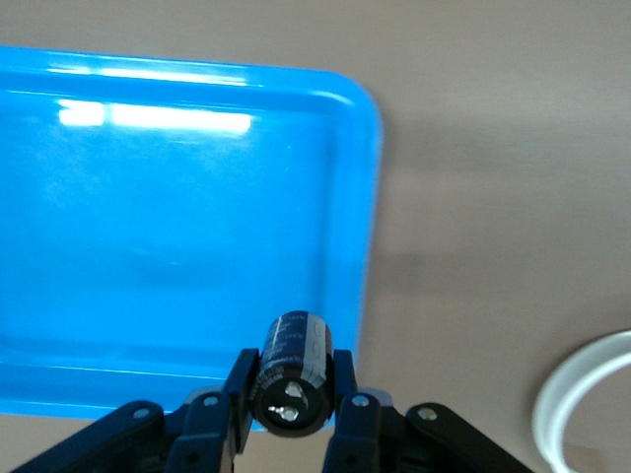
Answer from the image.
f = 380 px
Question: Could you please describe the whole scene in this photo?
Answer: A black gripper at the bottom of the view holds a dark cylindrical component with two metal terminals, which looks like a capacitor. Behind it is a shiny blue tray on a plain greyish-beige surface. Part of a white ring-shaped object is visible at the right edge.

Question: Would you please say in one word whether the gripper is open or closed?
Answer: Closed

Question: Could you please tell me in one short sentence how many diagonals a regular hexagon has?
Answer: A regular hexagon has nine diagonals.

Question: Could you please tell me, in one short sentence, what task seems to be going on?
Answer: The robot or hand-held gripper seems to be moving a capacitor-like part into or out of a blue tray.

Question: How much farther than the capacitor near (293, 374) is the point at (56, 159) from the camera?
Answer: 14.1 centimeters

